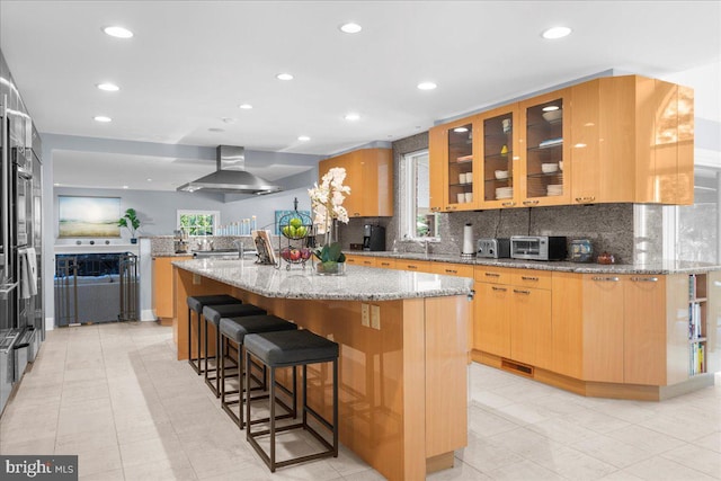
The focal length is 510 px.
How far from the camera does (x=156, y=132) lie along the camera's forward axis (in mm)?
6180

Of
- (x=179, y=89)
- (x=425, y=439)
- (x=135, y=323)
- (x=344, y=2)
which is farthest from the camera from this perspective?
(x=135, y=323)

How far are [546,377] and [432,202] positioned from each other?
92.1 inches

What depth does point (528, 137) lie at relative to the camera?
4.39 meters

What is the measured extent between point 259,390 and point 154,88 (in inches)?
107

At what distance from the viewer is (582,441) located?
9.21 ft

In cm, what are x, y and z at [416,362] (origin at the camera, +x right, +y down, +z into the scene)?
(26, 56, 233)

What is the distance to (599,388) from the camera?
11.7ft

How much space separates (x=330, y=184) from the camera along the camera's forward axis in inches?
125

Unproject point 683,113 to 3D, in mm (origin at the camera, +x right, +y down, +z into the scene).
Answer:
(2478, -977, 3910)

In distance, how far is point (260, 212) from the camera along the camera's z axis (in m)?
14.2

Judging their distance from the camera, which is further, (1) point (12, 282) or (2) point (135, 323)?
(2) point (135, 323)

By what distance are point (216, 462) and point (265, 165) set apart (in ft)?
18.9

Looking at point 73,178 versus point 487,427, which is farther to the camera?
point 73,178

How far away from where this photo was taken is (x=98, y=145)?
6512 millimetres

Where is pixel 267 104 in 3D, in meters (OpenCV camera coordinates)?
(-0.91, -1.33, 4.98)

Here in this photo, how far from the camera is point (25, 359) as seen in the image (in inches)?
151

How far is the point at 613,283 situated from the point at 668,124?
4.43 ft

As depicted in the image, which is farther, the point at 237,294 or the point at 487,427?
the point at 237,294

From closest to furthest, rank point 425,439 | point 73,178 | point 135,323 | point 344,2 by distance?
point 425,439, point 344,2, point 135,323, point 73,178

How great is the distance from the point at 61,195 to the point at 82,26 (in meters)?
12.1

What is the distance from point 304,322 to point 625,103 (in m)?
2.80

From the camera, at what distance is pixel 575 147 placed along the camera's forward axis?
13.0ft
